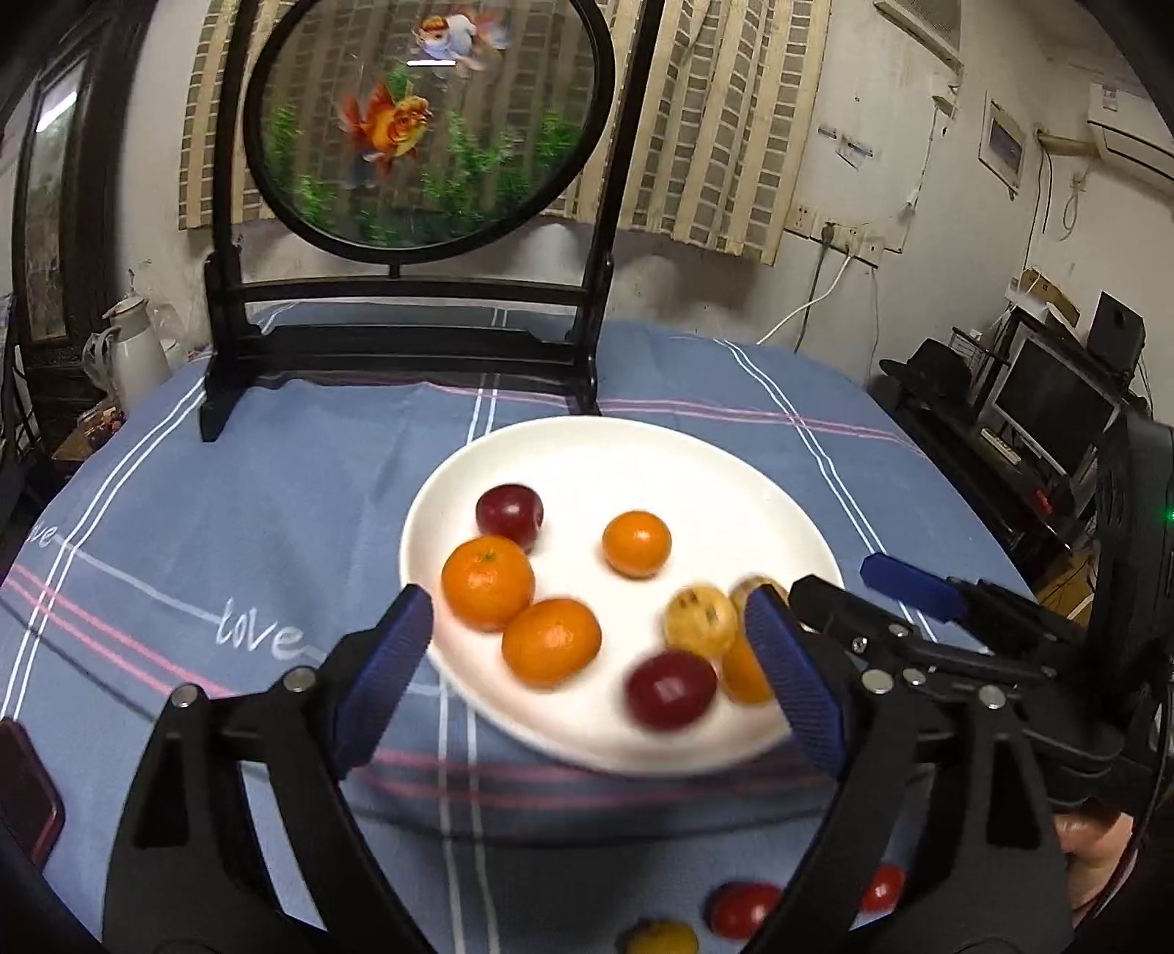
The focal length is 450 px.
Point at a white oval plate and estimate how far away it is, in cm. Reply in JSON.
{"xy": [593, 468], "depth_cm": 32.2}
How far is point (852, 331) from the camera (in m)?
1.090
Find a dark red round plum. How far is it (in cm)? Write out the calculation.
Position in the image: (511, 508)
Edge pixels: (478, 499), (541, 524)
Size in the image = sqrt((541 - 478)^2 + (524 - 499)^2) = 68 px
True size: about 3.7 cm
Depth = focal length * true size / size in the image = 450 * 3.7 / 68 = 24.5 cm
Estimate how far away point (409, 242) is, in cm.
31.1
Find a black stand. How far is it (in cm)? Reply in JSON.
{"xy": [323, 352], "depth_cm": 34.9}
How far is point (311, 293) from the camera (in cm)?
31.1
